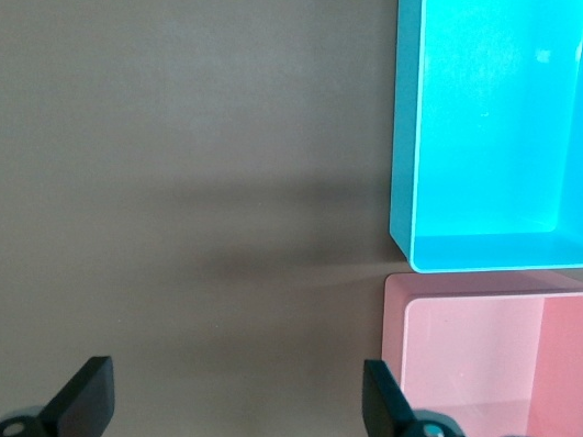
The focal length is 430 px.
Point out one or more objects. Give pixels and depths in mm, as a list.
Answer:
- pink bin (497, 372): 606 mm

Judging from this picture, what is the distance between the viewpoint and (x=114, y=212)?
20.04 inches

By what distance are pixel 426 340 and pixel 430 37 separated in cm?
38.5

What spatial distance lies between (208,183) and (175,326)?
7.67 inches

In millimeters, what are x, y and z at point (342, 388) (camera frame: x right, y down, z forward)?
(69, 235, 593)

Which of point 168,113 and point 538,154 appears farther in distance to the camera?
point 538,154

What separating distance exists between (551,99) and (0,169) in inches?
26.21

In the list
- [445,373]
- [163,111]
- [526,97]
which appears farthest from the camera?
[445,373]

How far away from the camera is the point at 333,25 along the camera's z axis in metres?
0.482

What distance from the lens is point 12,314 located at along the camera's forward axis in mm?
528

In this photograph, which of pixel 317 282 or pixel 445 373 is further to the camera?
pixel 445 373

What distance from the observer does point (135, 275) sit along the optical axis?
20.86 inches

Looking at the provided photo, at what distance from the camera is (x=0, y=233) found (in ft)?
1.649

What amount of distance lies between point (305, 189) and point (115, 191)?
0.756 feet

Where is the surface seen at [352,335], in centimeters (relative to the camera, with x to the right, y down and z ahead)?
(8.2, 15.7, 57.5)

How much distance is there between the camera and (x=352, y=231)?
1.773ft

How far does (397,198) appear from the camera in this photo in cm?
50.0

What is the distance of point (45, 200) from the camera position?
19.61 inches
